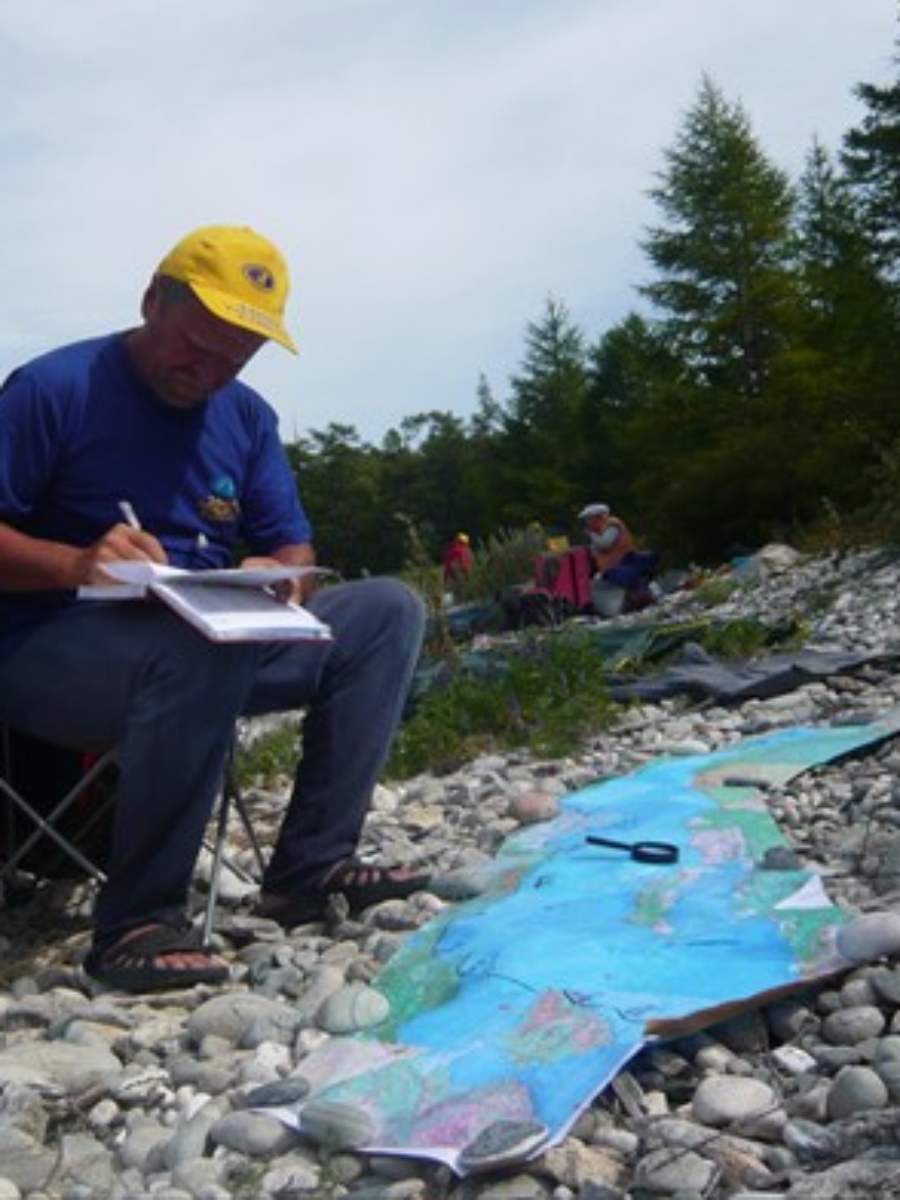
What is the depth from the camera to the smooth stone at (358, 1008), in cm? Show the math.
Edge pixels: (318, 1009), (389, 1009)
Real span parallel to the image plane ≈ 12.3 cm
Span in pixels = 389 - 318 = 71 px
Focal length ≈ 1440 px
Distance = focal length * real span / span in pixels = 1440 * 12.3 / 71 = 249.5 cm
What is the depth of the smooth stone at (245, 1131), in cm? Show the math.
Edge pixels: (209, 1130), (293, 1141)
Real span parallel to the image plane ≈ 12.0 cm
Span in pixels = sqrt((293 - 209)^2 + (1141 - 1130)^2) = 85 px
Distance = focal length * real span / span in pixels = 1440 * 12.0 / 85 = 203.3 cm
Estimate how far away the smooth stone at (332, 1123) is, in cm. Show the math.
Edge pixels: (298, 1122), (376, 1128)
Real span parallel to the image plane ≈ 10.7 cm
Span in pixels = sqrt((376 - 298)^2 + (1128 - 1122)^2) = 78 px
Distance = focal length * real span / span in pixels = 1440 * 10.7 / 78 = 197.5 cm
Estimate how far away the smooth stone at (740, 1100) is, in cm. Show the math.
Edge pixels: (691, 1100), (779, 1100)
Real span parallel to the image plane ≈ 11.9 cm
Span in pixels = 779 - 691 = 88 px
Distance = focal length * real span / span in pixels = 1440 * 11.9 / 88 = 194.7 cm
